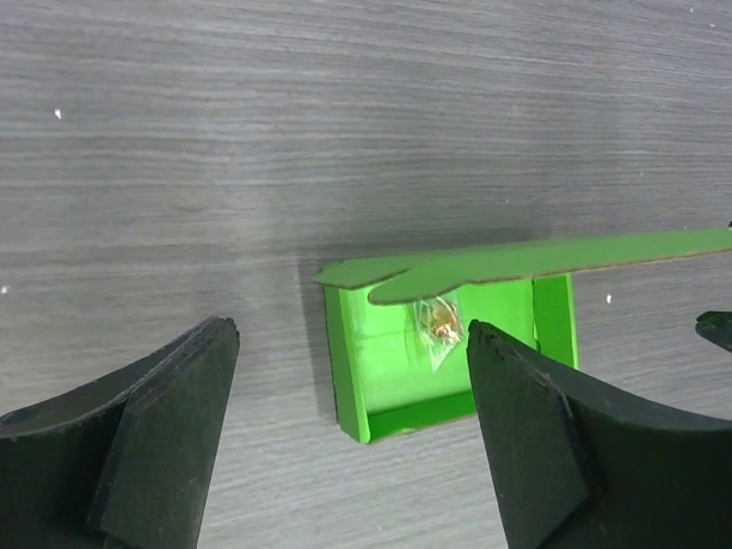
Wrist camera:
### Measured from the camera, is the point at <109, 239> farther than the point at <82, 421>? Reply YES or NO.
YES.

### is the point at <117, 152> closer than 45 cm to the camera
Reply YES or NO.
YES.

### How far does the camera sit from the point at <438, 389>?
24.8 cm.

### What's the range from the camera to the point at <299, 458>?
22.3 cm.

